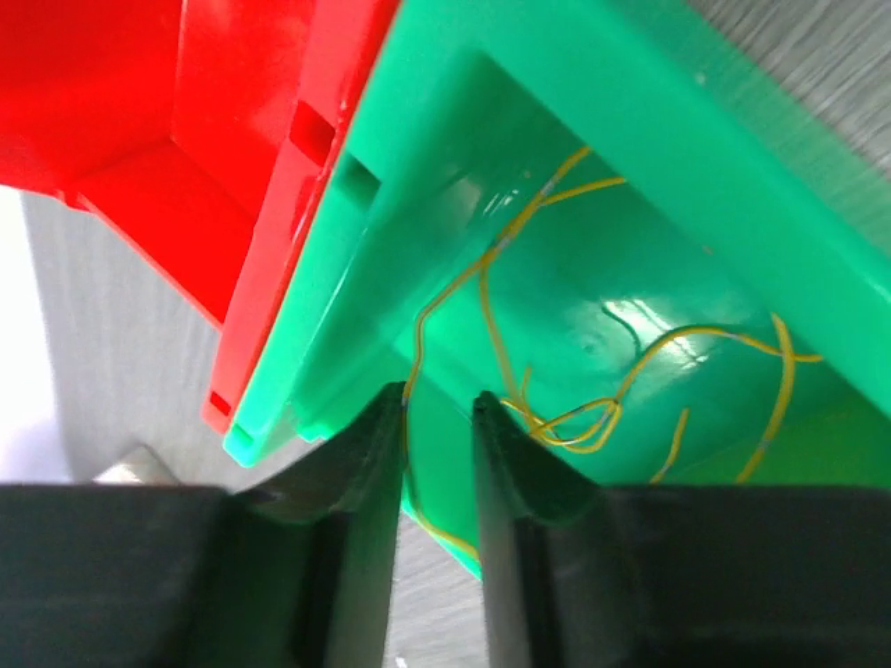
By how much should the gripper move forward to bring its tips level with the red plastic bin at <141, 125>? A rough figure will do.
10 cm.
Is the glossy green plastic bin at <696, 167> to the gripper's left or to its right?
Right.
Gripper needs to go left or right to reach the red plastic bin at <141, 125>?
Left.
